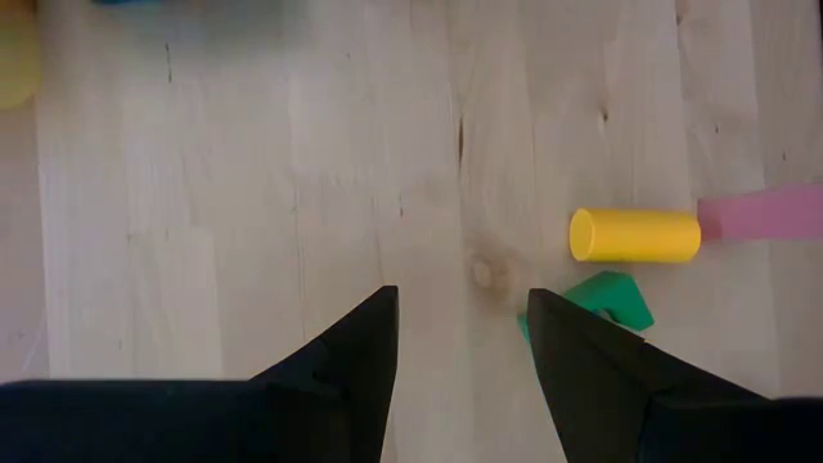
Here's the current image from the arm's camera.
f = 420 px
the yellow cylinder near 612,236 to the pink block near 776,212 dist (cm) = 7
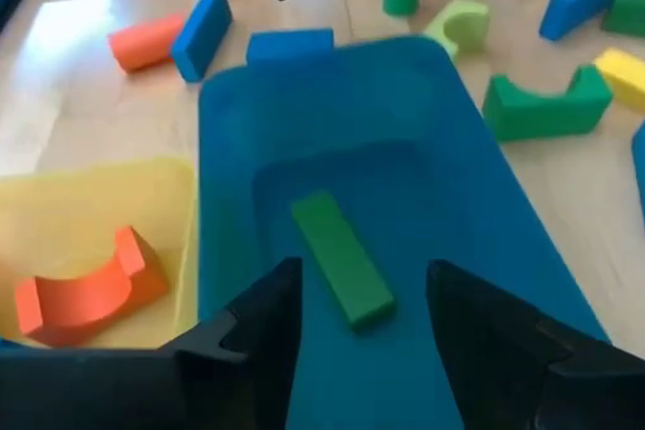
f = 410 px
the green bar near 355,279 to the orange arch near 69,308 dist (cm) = 14
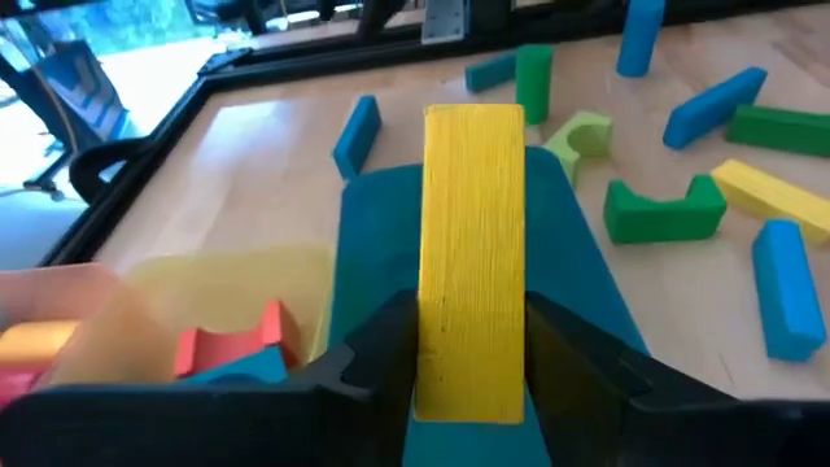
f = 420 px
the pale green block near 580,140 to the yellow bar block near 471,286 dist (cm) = 26
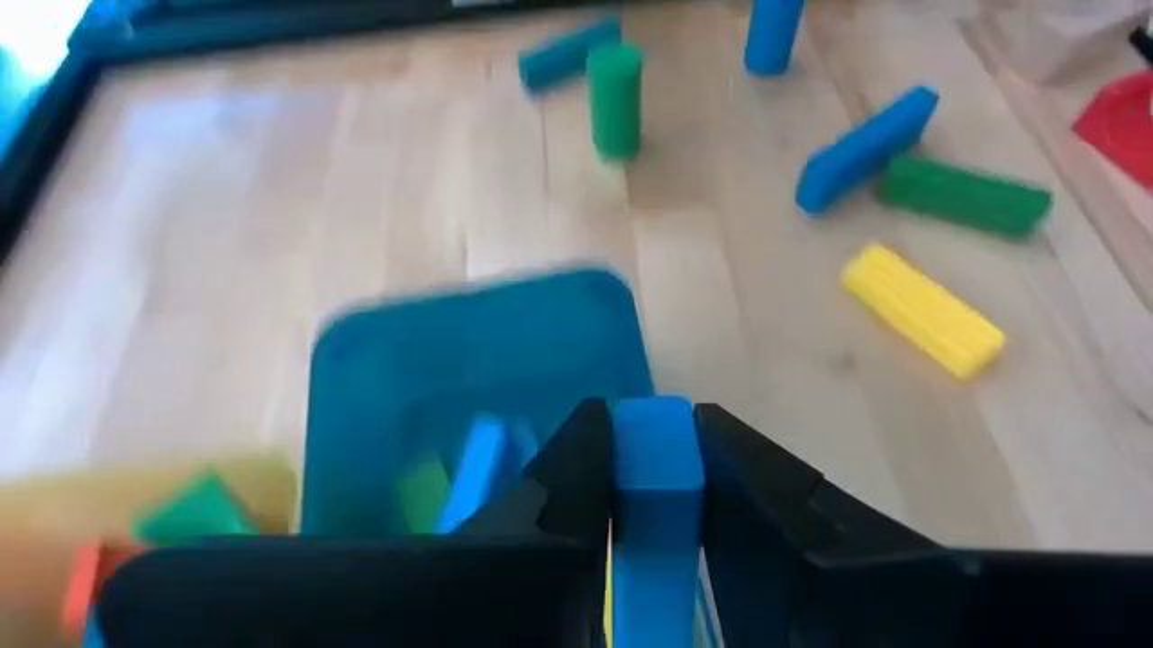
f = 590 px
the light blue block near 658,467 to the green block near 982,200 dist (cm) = 29
